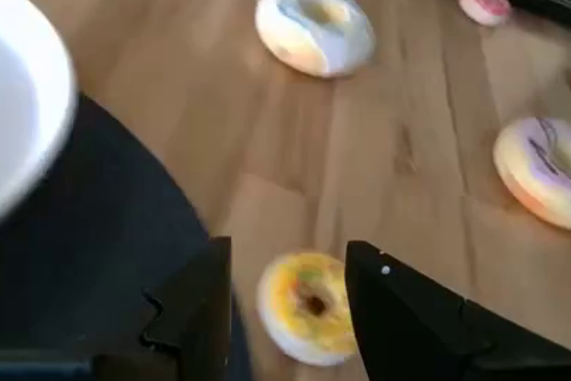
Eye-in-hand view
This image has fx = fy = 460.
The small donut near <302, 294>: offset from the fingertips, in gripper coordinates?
Right 0.9 cm, down 5.4 cm, forward 6.9 cm.

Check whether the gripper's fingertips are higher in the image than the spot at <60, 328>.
Yes.

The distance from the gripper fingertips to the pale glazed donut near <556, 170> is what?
24.5 cm.

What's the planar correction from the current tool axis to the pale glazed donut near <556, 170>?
Right 17.4 cm, down 3.2 cm.

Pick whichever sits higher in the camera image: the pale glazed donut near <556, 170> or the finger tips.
The pale glazed donut near <556, 170>.

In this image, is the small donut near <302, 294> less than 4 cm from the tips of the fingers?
No.

